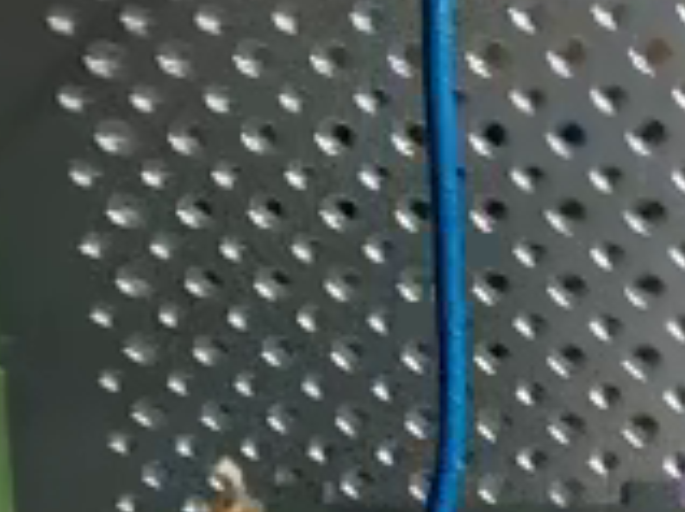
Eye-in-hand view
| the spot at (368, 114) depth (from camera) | 13.2 inches |
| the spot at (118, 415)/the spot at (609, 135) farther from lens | the spot at (118, 415) |
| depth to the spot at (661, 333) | 13.1 inches |
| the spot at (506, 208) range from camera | 13.2 inches |
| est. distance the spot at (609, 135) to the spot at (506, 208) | 1.3 inches |
